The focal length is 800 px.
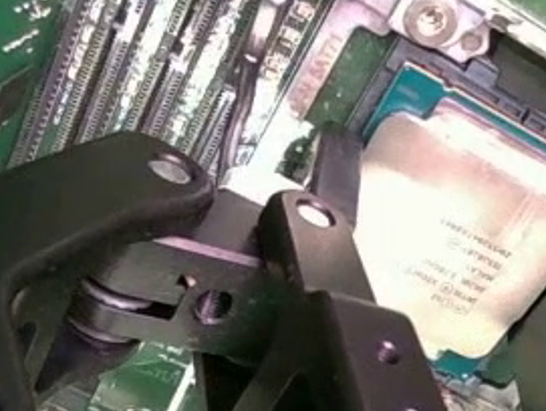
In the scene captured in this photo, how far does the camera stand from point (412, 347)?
0.085 m

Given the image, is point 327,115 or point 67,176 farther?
point 327,115

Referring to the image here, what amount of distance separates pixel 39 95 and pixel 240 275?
6.4 centimetres

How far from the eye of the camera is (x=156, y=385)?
0.601 ft

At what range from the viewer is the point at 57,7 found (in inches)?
5.44

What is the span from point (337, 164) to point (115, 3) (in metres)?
0.046

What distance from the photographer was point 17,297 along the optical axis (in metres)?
0.080

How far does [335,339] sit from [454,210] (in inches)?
2.56

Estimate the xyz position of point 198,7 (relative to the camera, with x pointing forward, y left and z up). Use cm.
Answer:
(14.1, 1.2, 3.3)

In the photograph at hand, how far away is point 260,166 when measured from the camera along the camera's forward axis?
152mm

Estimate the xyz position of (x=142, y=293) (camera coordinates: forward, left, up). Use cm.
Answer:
(10.4, 1.6, -1.1)

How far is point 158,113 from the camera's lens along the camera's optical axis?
0.150m

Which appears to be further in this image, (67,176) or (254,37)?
(254,37)

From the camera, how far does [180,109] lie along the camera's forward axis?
5.87 inches

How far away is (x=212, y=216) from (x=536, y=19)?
65 mm

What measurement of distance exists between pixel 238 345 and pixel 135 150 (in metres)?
0.029

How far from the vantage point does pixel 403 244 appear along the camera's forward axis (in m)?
0.145

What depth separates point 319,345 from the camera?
3.31 inches

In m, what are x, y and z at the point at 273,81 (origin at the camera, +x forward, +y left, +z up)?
(0.145, 0.000, 0.021)
